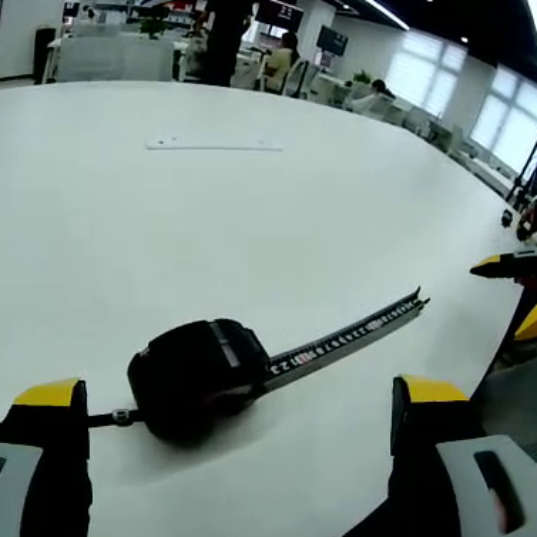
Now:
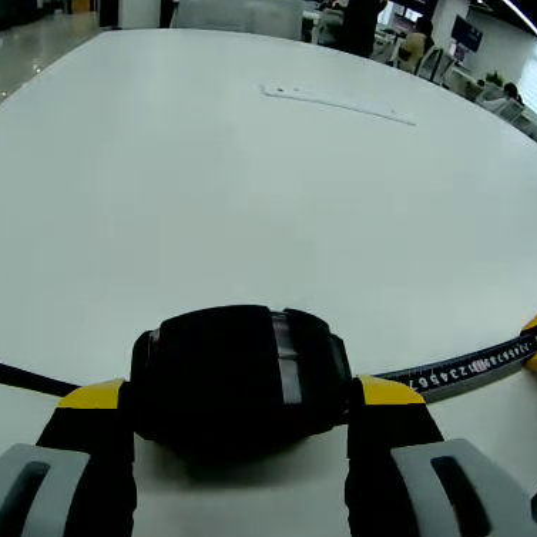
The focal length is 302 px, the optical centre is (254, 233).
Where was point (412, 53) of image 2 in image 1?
[278, 69]
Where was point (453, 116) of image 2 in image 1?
[320, 129]
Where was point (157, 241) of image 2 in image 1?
[106, 294]
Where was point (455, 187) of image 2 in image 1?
[325, 197]
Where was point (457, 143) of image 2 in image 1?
[325, 155]
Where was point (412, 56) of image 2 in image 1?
[278, 71]
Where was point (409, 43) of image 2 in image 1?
[275, 59]
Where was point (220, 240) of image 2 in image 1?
[152, 282]
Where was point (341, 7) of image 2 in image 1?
[206, 31]
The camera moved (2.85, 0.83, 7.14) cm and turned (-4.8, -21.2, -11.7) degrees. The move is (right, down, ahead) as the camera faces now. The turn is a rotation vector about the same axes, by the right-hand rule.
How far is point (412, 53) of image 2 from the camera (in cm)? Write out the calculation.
Same point in image 1: (278, 69)
Lens distortion: too large to triangulate
Depth: about 277.1 cm
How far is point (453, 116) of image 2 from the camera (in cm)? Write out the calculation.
Same point in image 1: (320, 129)
Lens distortion: too large to triangulate
Depth: about 67.9 cm
